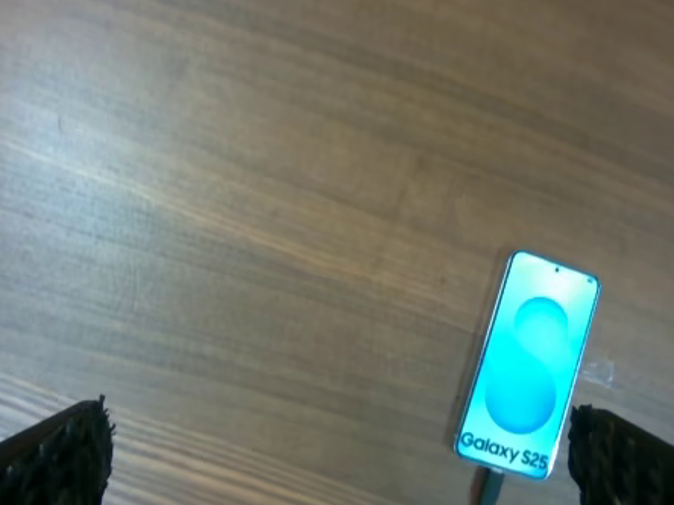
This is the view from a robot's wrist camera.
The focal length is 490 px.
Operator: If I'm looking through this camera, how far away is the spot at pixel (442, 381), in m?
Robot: Roughly 0.330 meters
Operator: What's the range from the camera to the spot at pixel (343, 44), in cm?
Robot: Roughly 34.2 centimeters
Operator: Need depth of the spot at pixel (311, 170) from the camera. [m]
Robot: Roughly 0.331 meters
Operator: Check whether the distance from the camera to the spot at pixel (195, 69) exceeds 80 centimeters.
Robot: Nope
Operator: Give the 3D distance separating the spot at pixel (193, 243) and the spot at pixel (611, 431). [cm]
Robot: Roughly 27.3 centimeters
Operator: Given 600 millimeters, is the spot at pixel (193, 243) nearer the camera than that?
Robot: Yep
